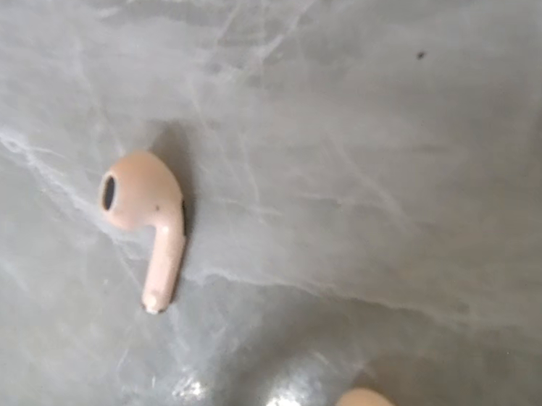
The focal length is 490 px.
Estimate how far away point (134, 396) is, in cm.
11.8
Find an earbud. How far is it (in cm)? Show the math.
Pixel: (141, 195)
Opposite edges: (123, 157), (176, 280)
Size in the image = √((176 - 123)² + (280 - 157)²) = 134 px
Real size ≈ 2.7 cm
Depth = focal length · real size / size in the image = 490 · 2.7 / 134 = 9.9 cm
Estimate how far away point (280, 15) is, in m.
0.09
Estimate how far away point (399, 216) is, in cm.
8.9
